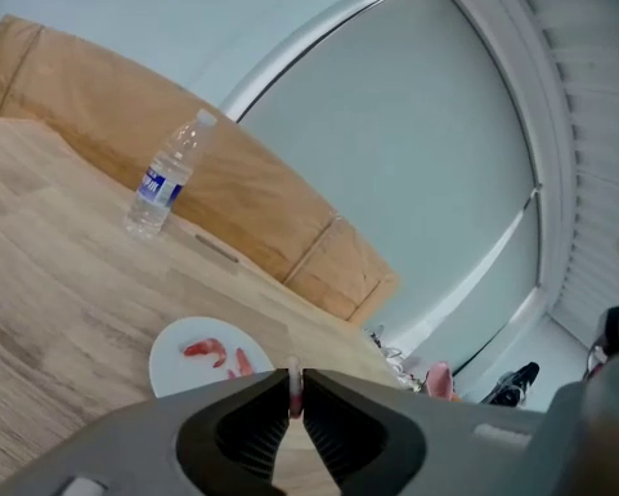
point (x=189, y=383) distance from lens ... 14 centimeters
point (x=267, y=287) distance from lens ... 47 centimeters
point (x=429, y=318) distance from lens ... 133 centimeters
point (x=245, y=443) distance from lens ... 5 centimeters
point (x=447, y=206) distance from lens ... 100 centimeters
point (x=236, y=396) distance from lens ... 6 centimeters
